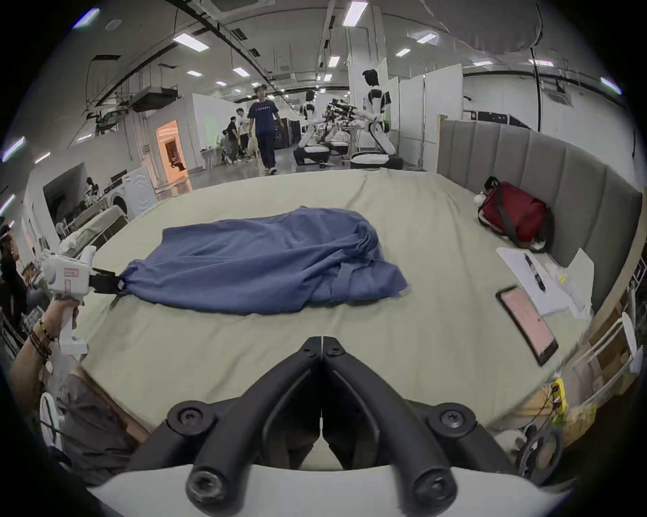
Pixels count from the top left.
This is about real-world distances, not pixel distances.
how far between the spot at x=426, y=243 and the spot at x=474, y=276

approx. 13 centimetres

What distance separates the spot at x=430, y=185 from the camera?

approx. 74 centimetres

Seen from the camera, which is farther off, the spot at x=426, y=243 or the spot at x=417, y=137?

the spot at x=417, y=137

